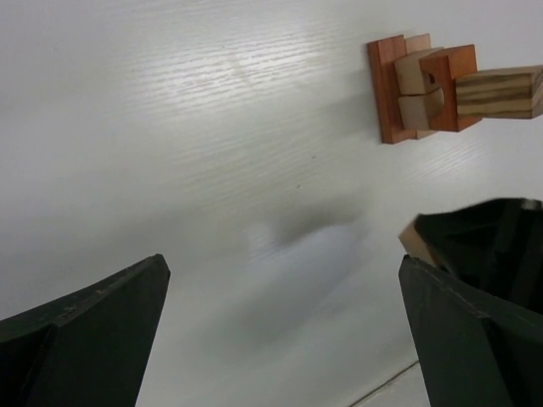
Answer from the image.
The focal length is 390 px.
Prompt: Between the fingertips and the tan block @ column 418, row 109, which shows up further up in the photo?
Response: the tan block @ column 418, row 109

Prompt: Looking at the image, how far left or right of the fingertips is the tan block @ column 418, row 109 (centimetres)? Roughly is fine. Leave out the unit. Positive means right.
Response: 11

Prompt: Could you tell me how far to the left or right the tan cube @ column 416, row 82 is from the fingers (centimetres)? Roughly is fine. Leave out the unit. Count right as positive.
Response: 11

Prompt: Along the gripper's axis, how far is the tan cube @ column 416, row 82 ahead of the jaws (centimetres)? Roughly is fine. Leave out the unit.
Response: 21

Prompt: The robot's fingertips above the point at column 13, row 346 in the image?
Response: yes

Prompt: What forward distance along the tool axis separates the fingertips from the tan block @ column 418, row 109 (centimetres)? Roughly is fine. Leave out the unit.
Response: 20

